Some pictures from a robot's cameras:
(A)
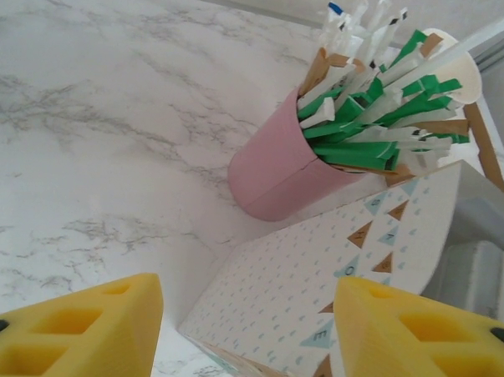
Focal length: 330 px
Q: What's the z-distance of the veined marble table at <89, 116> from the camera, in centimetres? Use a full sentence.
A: Measured from the camera, the veined marble table at <89, 116> is 35.2 centimetres away.
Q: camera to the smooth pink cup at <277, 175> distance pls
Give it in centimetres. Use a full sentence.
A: From the lens, the smooth pink cup at <277, 175> is about 30.9 centimetres away.
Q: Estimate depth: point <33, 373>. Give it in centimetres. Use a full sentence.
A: Seen from the camera, point <33, 373> lies at a depth of 6.0 centimetres.
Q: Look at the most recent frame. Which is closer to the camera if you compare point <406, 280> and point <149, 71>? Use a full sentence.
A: Of point <406, 280> and point <149, 71>, the lower depth value goes to point <406, 280>.
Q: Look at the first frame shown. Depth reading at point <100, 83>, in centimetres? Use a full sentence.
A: The camera is separated from point <100, 83> by 37.0 centimetres.
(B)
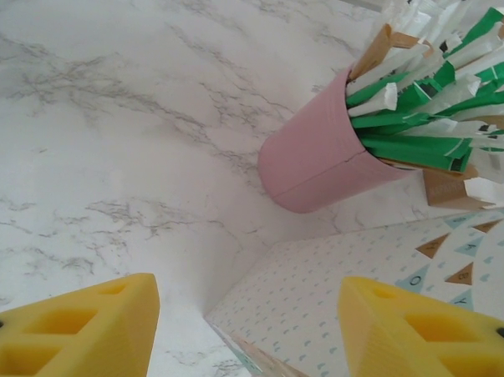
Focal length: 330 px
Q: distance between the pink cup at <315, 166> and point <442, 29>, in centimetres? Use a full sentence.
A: The Euclidean distance from the pink cup at <315, 166> to point <442, 29> measures 13.3 centimetres.
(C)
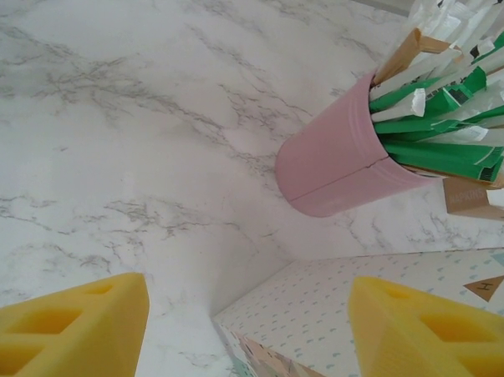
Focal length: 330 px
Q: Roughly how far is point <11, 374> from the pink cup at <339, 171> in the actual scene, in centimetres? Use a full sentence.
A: The pink cup at <339, 171> lies at a distance from point <11, 374> of about 25.2 centimetres.
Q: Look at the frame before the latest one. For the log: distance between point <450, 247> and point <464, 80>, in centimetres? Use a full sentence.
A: The distance of point <450, 247> from point <464, 80> is about 10.1 centimetres.
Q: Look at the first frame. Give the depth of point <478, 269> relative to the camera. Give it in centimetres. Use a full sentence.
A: The distance from the camera to point <478, 269> comes out to 11.9 centimetres.
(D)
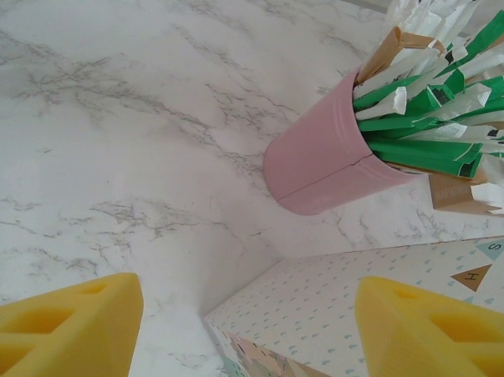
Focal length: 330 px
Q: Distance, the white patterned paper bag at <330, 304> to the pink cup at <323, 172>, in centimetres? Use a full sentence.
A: The 3D distance between the white patterned paper bag at <330, 304> and the pink cup at <323, 172> comes to 12.5 centimetres.
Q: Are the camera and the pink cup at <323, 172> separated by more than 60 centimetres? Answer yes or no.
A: No.
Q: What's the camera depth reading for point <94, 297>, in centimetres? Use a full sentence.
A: The distance between the lens and point <94, 297> is 7.5 centimetres.
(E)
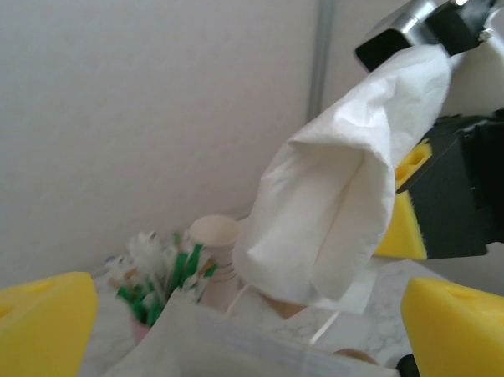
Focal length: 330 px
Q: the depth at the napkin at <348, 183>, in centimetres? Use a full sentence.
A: The napkin at <348, 183> sits 12.9 centimetres from the camera.
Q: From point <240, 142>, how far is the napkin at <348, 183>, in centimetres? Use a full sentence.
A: The 3D distance between point <240, 142> and the napkin at <348, 183> comes to 73.6 centimetres.
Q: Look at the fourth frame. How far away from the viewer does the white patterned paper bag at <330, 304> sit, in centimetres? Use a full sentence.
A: The distance from the camera to the white patterned paper bag at <330, 304> is 19.0 centimetres.
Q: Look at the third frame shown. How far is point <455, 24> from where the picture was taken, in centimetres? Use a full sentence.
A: The camera is separated from point <455, 24> by 21.2 centimetres.
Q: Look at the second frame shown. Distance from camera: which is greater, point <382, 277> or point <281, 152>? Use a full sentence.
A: Between point <382, 277> and point <281, 152>, the more distant from the lens is point <281, 152>.
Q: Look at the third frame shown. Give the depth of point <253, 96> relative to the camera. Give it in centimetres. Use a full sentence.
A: The image puts point <253, 96> at a depth of 38.9 centimetres.
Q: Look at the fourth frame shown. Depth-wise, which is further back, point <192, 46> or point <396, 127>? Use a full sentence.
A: When point <192, 46> and point <396, 127> are compared by camera distance, the farther is point <192, 46>.
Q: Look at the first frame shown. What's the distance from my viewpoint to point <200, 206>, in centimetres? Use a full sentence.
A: The distance between the lens and point <200, 206> is 37.3 centimetres.
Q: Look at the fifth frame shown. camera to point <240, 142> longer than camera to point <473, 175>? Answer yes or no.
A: Yes.
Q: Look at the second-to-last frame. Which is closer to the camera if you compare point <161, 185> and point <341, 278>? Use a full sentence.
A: Point <161, 185> and point <341, 278> differ in depth, and the closer of them is point <341, 278>.
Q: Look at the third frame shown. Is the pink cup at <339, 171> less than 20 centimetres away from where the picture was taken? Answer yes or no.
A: No.
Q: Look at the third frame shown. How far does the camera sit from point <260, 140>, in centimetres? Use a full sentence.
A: The distance from the camera to point <260, 140> is 37.7 centimetres.
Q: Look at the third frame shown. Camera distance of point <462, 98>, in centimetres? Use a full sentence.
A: Point <462, 98> sits 18.0 centimetres from the camera.
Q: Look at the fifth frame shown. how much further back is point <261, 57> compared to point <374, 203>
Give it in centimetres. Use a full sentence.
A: Point <261, 57> is farther from the camera than point <374, 203> by 66.4 centimetres.
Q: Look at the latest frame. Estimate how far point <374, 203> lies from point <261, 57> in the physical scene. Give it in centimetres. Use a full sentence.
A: Going straight from point <261, 57> to point <374, 203> covers 73.8 centimetres.
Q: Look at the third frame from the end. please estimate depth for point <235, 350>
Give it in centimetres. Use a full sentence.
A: Point <235, 350> appears at a camera distance of 27.7 centimetres.
